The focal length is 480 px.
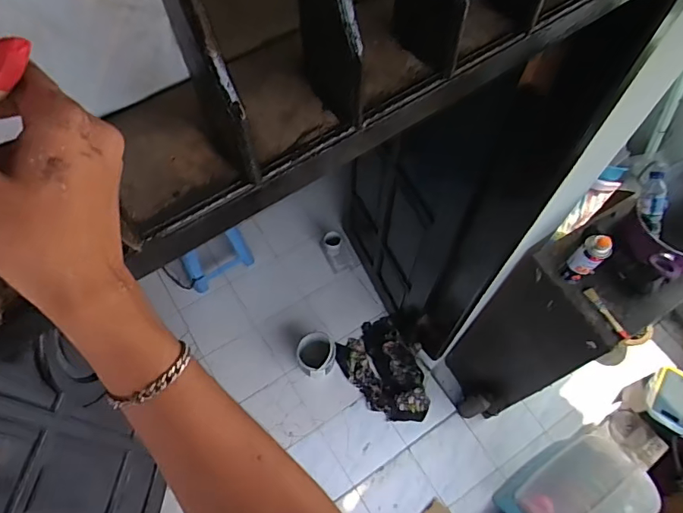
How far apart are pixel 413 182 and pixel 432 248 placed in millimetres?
238

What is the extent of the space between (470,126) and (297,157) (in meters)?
1.106

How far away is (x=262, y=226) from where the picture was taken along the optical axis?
265.4 centimetres

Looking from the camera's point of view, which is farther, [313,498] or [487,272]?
[487,272]

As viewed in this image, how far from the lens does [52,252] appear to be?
8.48 inches

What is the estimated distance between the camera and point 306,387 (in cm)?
225.0

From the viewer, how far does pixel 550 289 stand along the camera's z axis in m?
1.494

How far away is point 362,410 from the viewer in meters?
2.254

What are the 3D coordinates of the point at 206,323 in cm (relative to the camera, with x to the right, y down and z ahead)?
(-73.2, 36.5, 260.2)

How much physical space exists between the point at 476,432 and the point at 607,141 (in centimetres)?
151.0

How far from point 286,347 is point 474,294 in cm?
124.7

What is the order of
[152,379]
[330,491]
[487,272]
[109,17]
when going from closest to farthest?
[152,379] < [109,17] < [487,272] < [330,491]

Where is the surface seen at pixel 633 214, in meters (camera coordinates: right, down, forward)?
(0.804, -0.116, 1.318)

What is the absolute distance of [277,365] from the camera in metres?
2.573

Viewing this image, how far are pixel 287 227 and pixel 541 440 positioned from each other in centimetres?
163.6

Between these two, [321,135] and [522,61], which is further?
[522,61]

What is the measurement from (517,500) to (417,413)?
0.540 meters

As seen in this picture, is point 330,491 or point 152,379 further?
point 330,491

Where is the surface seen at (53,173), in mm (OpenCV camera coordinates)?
(-130, -38, 216)

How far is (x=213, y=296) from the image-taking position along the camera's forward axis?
260.9 centimetres

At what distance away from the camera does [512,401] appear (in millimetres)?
2093

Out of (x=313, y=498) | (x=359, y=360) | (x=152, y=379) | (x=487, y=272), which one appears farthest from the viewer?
(x=359, y=360)

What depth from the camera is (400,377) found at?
2311 millimetres
